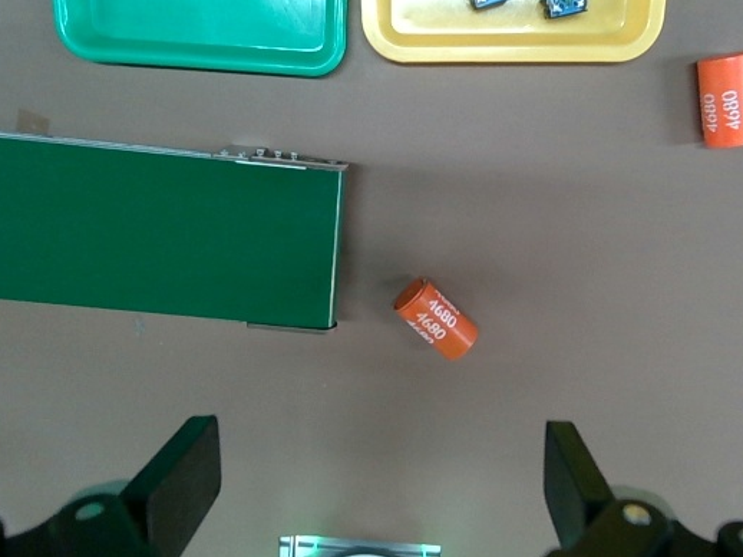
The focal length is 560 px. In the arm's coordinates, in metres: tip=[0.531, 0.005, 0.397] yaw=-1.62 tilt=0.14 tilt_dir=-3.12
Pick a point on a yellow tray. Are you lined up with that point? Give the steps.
Yellow tray: at (514, 42)
Spot straight below the gripper: (404, 190)
Offset right in the picture ≈ 0.102 m
Offset up in the picture ≈ 0.136 m
Picture right, in the arm's axes = (cos(yaw), sin(yaw)) = (cos(-1.62), sin(-1.62)) = (-0.049, -0.999)
Picture up, in the arm's axes = (-sin(yaw), cos(yaw)) = (0.999, -0.049)
Move = offset right × picture right + offset up × picture up = 0.102 × (-0.049, -0.999) + 0.136 × (0.999, -0.049) = (0.131, -0.109) m
Target = tip + move = (0.531, 0.005) + (0.131, -0.109) = (0.662, -0.104) m
Length of the move = √(0.131² + (-0.109)²) = 0.170 m
Lined up (within 0.02 m)? 0.170 ≥ 0.02, so no
